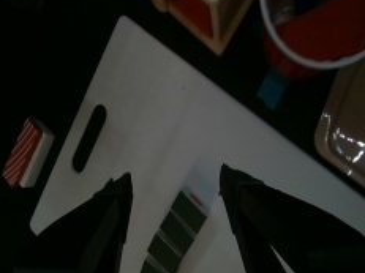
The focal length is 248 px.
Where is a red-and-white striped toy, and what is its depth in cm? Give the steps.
Pixel: (27, 152)
Opposite edges: (12, 148), (42, 161)
Size in the image = √((42 - 12)² + (161 - 148)²) = 33 px
True size ≈ 4.7 cm
Distance = focal length × true size / size in the image = 248 × 4.7 / 33 = 35.3 cm
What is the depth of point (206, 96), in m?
0.32
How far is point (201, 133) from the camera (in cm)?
32.4
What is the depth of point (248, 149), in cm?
30.5
